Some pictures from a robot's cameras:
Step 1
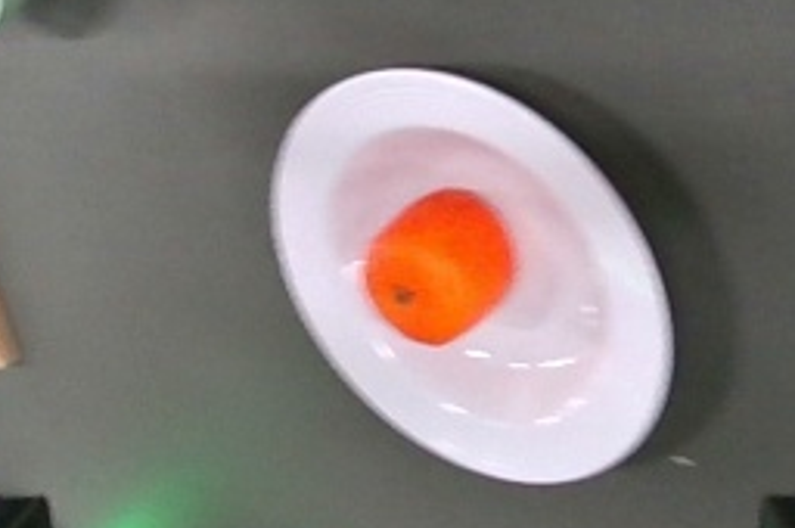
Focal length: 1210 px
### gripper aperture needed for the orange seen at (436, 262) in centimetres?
roughly 7.2 cm

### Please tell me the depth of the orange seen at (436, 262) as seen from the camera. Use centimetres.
roughly 53.9 cm

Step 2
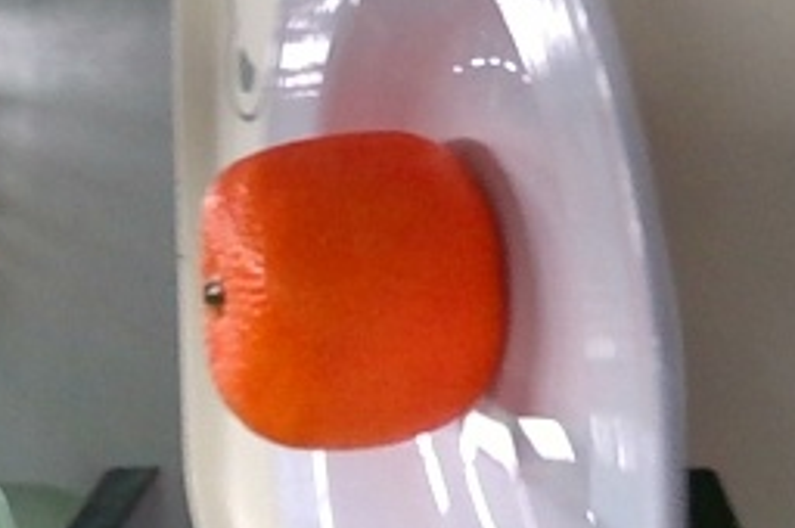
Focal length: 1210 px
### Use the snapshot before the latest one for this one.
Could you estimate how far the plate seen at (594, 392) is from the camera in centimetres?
roughly 55.3 cm

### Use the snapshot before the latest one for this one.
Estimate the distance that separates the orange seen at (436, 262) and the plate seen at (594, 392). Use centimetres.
roughly 9.6 cm

